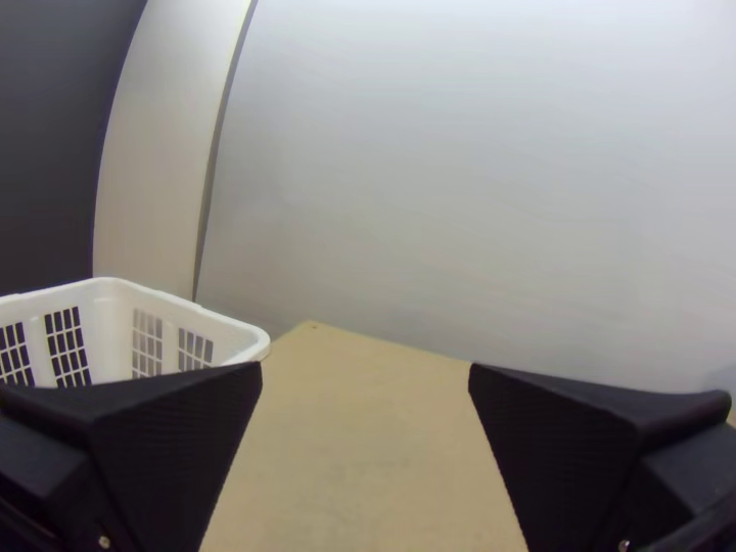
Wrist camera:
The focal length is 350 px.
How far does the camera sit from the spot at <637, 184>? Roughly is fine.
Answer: about 21 in
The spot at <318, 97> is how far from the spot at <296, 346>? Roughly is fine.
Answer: about 21 in
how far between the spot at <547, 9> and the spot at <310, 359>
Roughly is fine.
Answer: about 31 in
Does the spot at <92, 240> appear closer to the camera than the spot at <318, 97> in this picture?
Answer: no
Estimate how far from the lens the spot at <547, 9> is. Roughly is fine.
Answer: about 20 in
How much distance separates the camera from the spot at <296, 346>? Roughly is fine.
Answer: about 17 in
